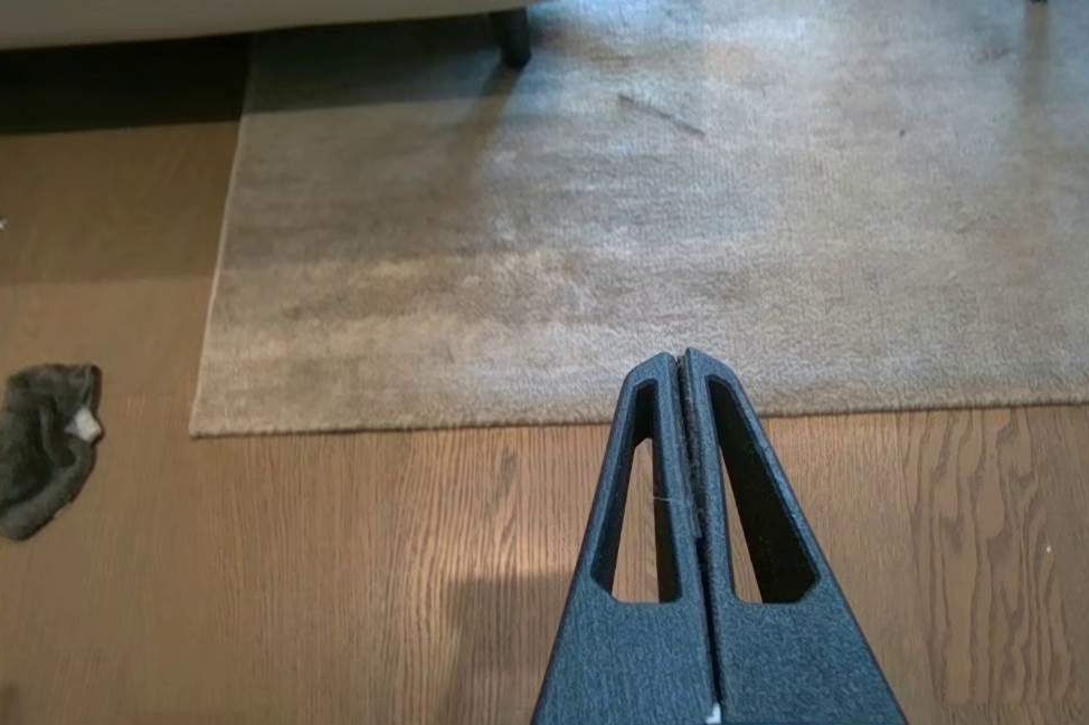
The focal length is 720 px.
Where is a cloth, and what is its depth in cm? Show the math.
Position in the image: (38, 444)
Edges: (5, 536), (73, 364)
Apparent size = sqrt((73 - 5)^2 + (536 - 364)^2) = 185 px
Physical size ≈ 19.0 cm
Distance = focal length * physical size / apparent size = 720 * 19.0 / 185 = 73.9 cm
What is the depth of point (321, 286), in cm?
78.9
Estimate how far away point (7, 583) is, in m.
0.729
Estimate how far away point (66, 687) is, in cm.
69.5
